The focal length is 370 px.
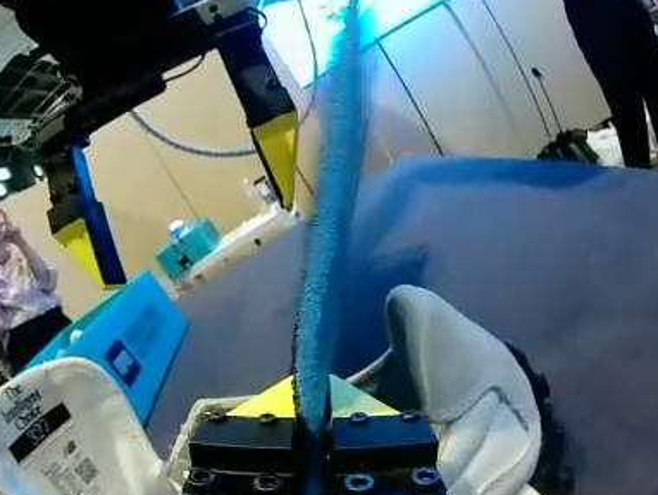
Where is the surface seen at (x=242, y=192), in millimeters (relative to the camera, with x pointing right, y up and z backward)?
(-555, 352, -2269)

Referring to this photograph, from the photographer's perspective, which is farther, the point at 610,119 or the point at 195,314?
the point at 610,119

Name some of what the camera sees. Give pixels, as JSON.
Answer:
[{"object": "tongue", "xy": [28, 435]}]

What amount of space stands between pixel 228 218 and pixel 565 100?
8.104 feet

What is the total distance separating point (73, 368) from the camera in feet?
0.41

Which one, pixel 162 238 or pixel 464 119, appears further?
pixel 162 238

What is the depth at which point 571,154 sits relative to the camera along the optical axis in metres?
1.82

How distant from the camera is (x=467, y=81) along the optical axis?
1.95 m

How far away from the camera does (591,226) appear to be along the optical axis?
0.880ft

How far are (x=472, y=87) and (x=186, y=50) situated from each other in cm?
222.5

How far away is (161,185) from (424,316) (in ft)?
8.23

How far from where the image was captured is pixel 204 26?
14.1 cm

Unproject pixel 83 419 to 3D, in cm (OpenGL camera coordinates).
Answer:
(-10.7, -7.7, -12.1)

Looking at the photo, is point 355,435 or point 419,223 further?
point 419,223

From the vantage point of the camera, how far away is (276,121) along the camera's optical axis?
0.478 ft

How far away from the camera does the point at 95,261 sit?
137 millimetres

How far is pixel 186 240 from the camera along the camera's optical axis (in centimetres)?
177.4

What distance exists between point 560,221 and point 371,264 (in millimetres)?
248
